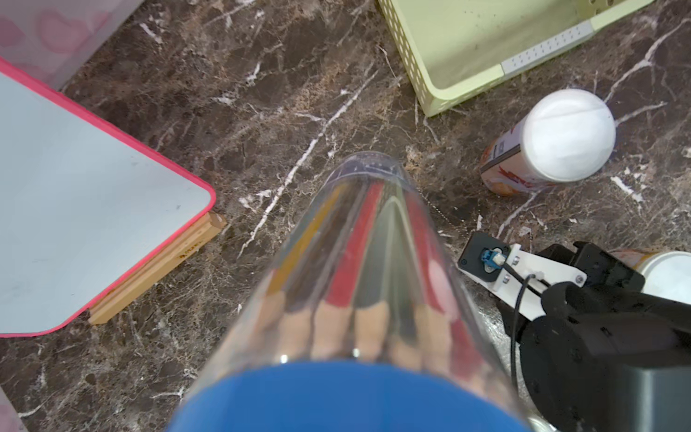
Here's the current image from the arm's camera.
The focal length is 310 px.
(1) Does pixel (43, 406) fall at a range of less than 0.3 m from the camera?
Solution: No
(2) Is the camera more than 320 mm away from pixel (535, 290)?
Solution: No
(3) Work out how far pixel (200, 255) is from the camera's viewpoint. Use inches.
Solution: It's about 16.0 in away.
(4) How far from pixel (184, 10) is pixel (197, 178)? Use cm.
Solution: My estimate is 24.8 cm.
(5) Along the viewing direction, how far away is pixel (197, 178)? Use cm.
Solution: Depth: 31.4 cm.
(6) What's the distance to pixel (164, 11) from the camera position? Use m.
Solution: 0.426 m, roughly.
